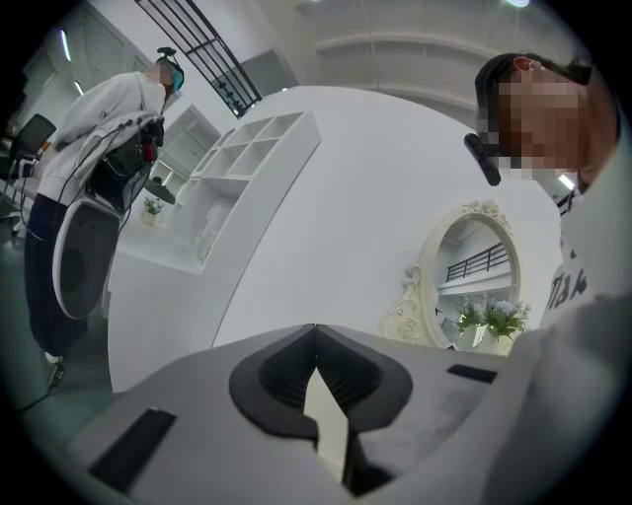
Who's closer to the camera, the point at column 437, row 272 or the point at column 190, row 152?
The point at column 437, row 272.

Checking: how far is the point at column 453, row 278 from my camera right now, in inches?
18.1 inches.

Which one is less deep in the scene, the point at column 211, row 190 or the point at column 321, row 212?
The point at column 321, row 212.

